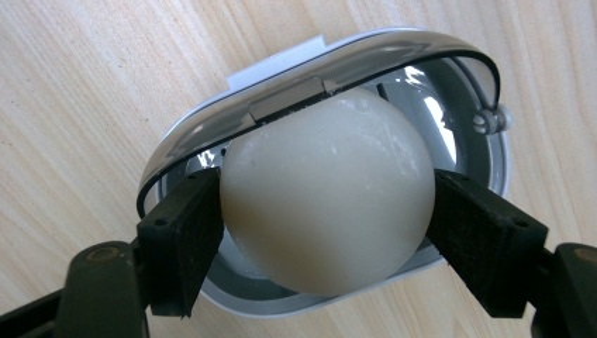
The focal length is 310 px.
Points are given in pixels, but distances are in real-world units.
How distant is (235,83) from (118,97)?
55 millimetres

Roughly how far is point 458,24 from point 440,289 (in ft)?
0.485

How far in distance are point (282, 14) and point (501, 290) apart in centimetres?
12.6

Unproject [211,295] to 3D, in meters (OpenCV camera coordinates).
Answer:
(-0.032, 0.047, 0.115)

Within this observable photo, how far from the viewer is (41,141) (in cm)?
14.6

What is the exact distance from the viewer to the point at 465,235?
7.9cm

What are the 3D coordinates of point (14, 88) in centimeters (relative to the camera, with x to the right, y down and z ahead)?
(-12.8, -3.7, 13.8)

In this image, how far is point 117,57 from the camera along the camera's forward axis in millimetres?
135

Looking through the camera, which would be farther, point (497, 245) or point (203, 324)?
point (203, 324)

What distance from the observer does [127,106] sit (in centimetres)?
14.2

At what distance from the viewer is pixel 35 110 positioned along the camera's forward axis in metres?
0.141

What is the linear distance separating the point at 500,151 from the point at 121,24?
0.156 metres

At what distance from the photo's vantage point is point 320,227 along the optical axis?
7.5 centimetres

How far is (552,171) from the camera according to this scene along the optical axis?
0.163m

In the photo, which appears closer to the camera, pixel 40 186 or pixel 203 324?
pixel 40 186

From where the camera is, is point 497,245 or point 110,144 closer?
point 497,245

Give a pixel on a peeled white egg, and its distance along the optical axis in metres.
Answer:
(327, 196), 0.074 metres

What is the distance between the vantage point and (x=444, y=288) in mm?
186
